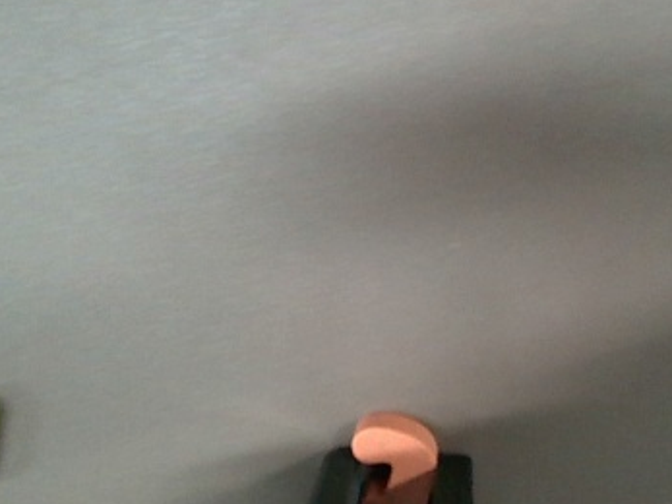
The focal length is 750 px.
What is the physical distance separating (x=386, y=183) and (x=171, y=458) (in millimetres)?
75

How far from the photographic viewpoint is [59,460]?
0.558 feet

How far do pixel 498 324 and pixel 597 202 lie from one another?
1.23 inches

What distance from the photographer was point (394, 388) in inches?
6.11

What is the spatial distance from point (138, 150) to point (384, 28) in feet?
0.176

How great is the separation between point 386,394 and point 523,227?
0.045 metres

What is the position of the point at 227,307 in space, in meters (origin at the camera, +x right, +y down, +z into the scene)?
(-0.021, 0.011, 0.157)

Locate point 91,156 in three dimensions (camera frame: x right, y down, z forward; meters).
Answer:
(-0.047, -0.019, 0.154)

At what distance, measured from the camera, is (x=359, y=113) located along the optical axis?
14.4cm

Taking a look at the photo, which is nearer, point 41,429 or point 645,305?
point 645,305

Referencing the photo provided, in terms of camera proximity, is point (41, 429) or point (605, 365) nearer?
point (605, 365)

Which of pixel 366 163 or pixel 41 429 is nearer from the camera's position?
pixel 366 163

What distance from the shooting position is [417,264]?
0.149m

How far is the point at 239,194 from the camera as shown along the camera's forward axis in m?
0.152

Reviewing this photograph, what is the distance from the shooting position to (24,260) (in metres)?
0.161

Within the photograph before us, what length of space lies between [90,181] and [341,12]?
0.196 ft

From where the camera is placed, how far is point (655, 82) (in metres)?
0.134

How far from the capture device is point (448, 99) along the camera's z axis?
0.463 feet

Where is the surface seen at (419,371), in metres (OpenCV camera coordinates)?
(0.017, 0.024, 0.154)

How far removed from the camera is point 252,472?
0.538ft
